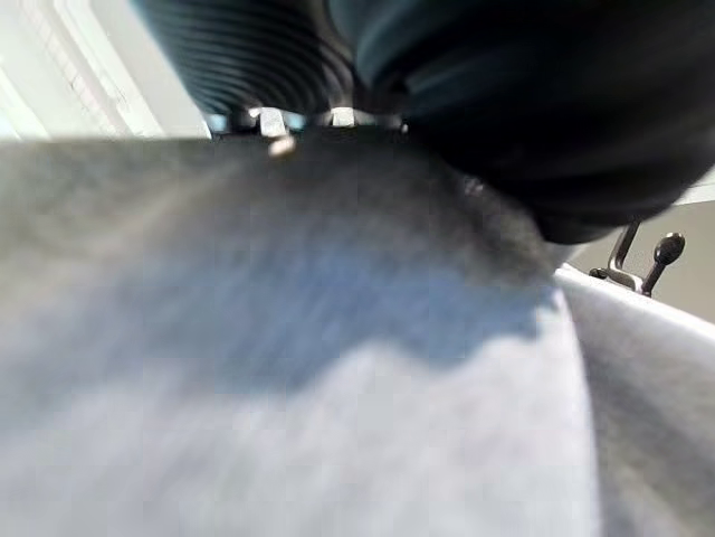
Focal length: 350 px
Prompt: depth of point (396, 291)
a. 6.0cm
b. 2.9cm
c. 0.7cm
d. 1.4cm
Response: a.

Prompt: Estimate the distance between the camera and point (403, 200).
a. 3.8cm
b. 6.8cm
Response: b.

Prompt: Quick sanity check: point (295, 420) more than 7cm out from the camera?
a. Yes
b. No
Response: b.

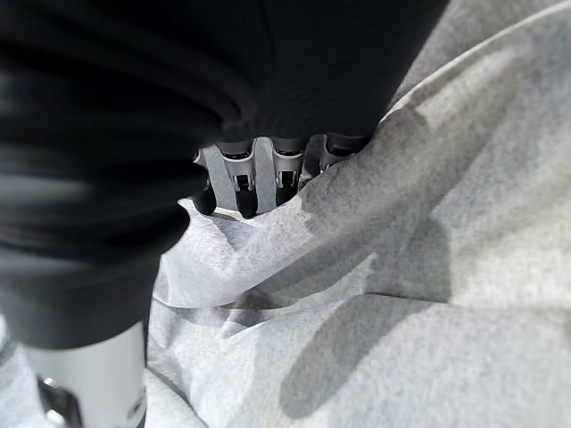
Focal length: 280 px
Prompt: depth of point (359, 349)
a. 7.5cm
b. 4.7cm
c. 19.0cm
d. 11.9cm
Response: d.

Prompt: Estimate the distance between the camera and point (475, 53).
a. 4.8cm
b. 16.8cm
c. 2.6cm
d. 9.0cm
Response: d.

Prompt: Quick sanity check: point (132, 319) more than 4cm out from the camera?
a. Yes
b. No
Response: a.

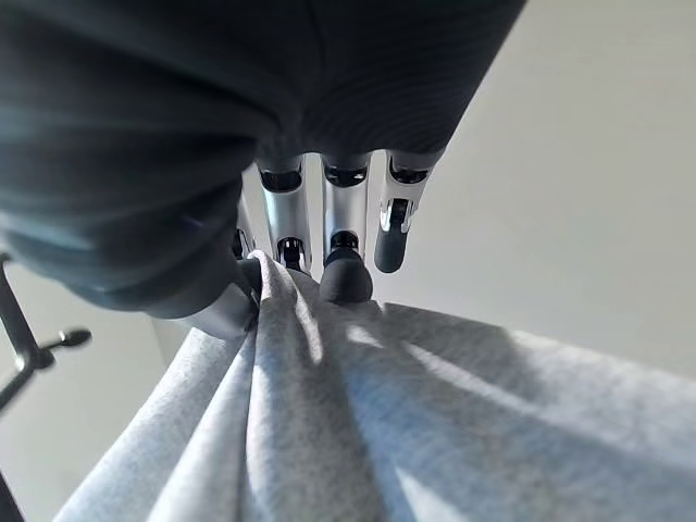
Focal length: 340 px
Prompt: depth of point (455, 468)
a. 7.2cm
b. 15.7cm
c. 23.2cm
d. 10.6cm
Response: a.

Prompt: Estimate the distance between the camera and point (71, 269).
a. 6.2cm
b. 14.9cm
c. 9.6cm
Response: a.

Prompt: Quick sanity check: point (278, 495) more than 4cm out from the camera?
a. No
b. Yes
Response: b.

